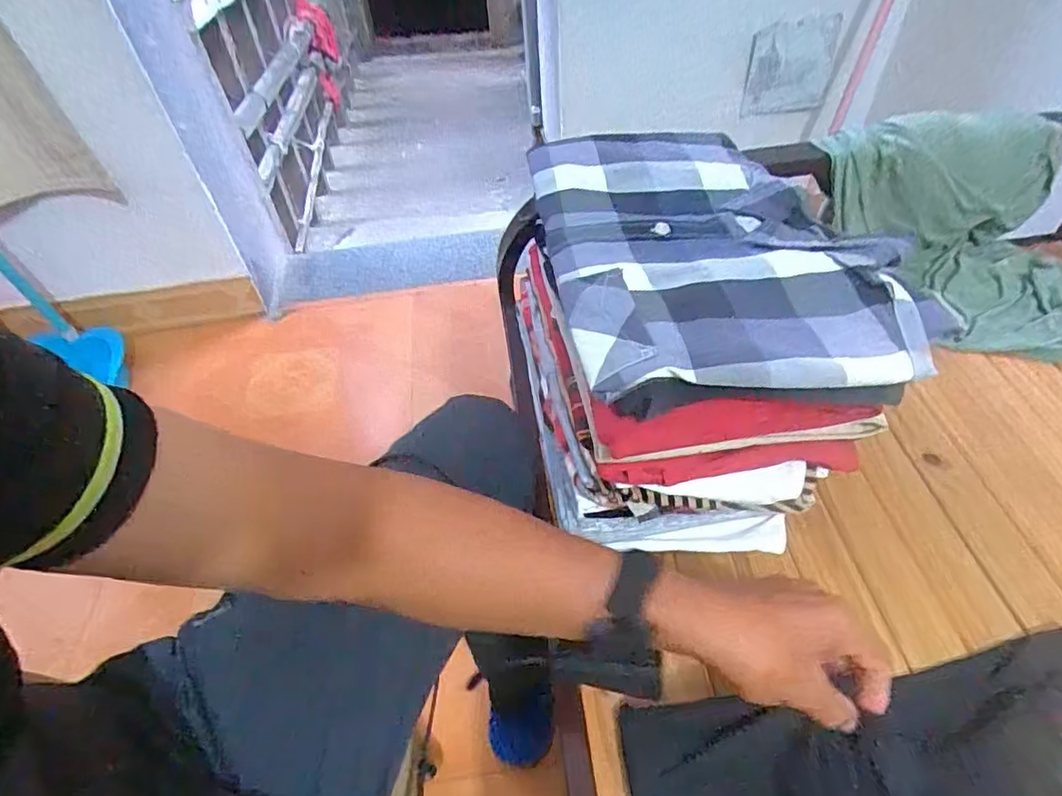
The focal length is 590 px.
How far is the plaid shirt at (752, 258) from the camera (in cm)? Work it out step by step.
Endpoints: (570, 335), (950, 315)
Physical size ≈ 30.5 cm
Apparent size = √((950 - 570)² + (335 - 315)²) = 381 px
Distance from the camera = focal length · physical size / apparent size = 590 · 30.5 / 381 = 47.2 cm
